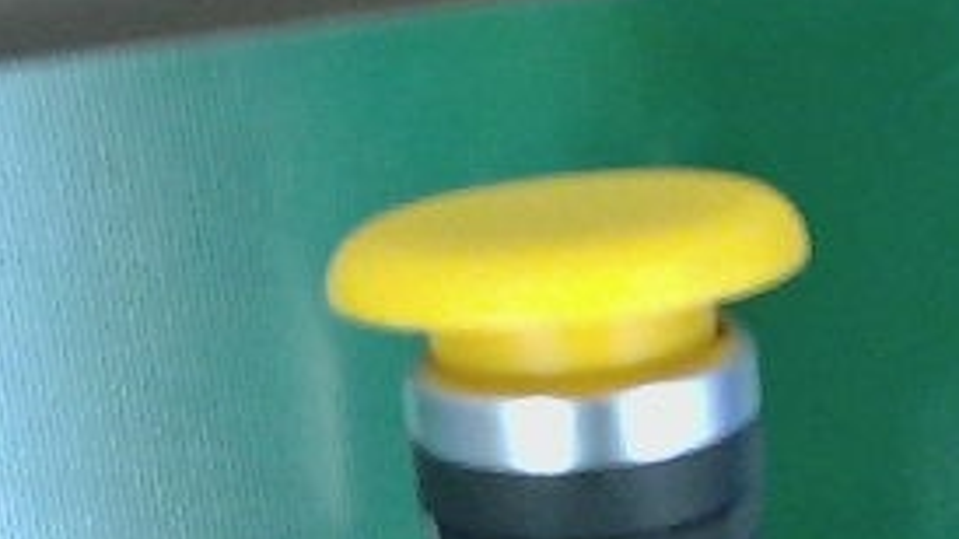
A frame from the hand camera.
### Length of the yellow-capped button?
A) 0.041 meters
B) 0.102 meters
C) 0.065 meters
A

